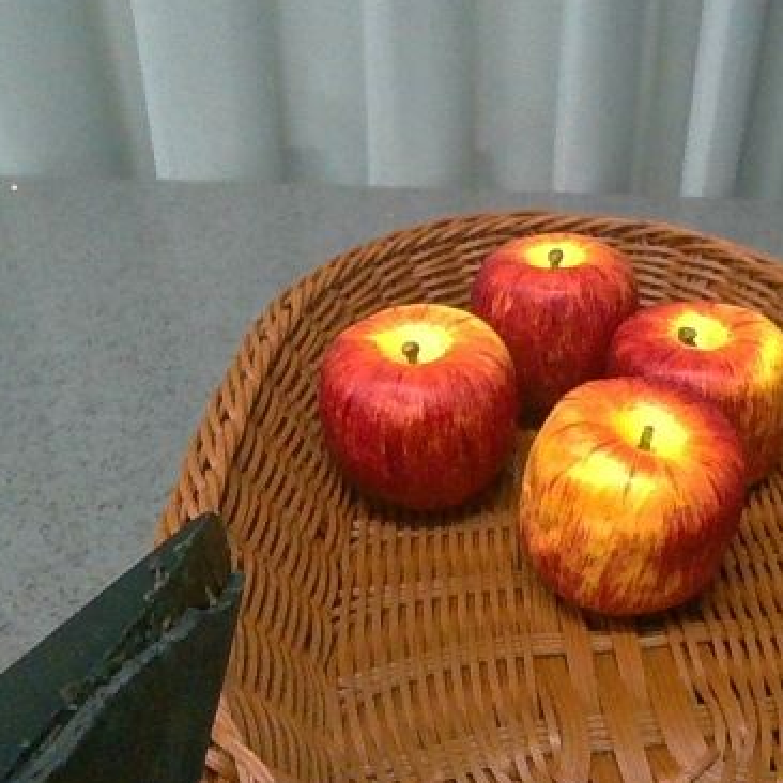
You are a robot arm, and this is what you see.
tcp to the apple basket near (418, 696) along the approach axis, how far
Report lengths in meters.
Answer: 0.084 meters.
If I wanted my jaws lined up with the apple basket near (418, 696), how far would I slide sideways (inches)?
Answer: Something like 1.2 inches to the left.
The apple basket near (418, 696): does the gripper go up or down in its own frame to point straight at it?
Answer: It's down in the gripper's frame.
